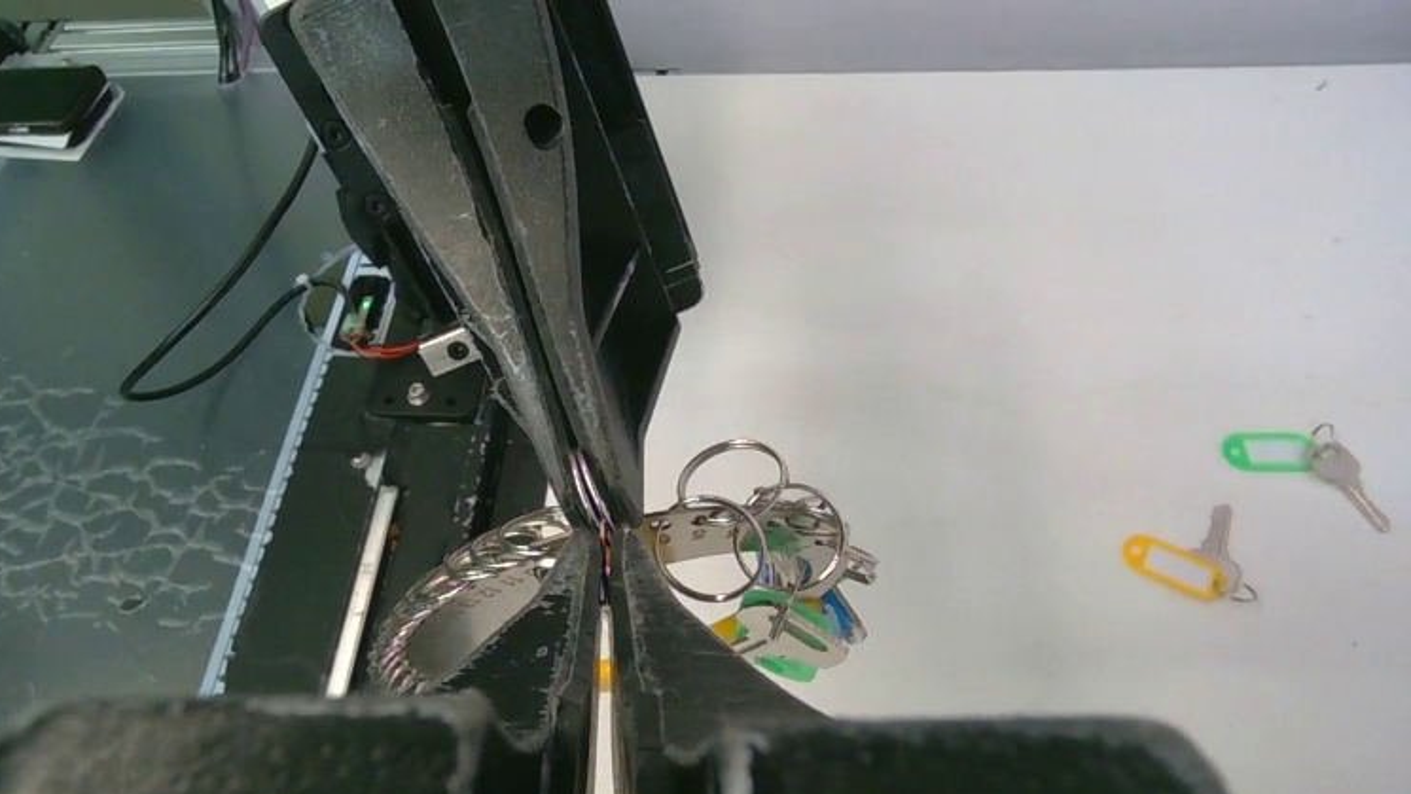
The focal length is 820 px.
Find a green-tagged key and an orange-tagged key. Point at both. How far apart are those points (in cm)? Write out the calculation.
Green-tagged key: pixel (1268, 453), depth: about 44.5 cm
Orange-tagged key: pixel (1167, 563), depth: about 41.9 cm
Offset across the image: about 9.3 cm
Depth offset = 44.5 - 41.9 = 2.6 cm
Distance = sqrt(offset across the image^2 + depth offset^2) = sqrt(9.3^2 + 2.6^2) = 9.7 cm
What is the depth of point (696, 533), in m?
0.168
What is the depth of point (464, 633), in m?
0.188
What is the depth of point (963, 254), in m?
0.535
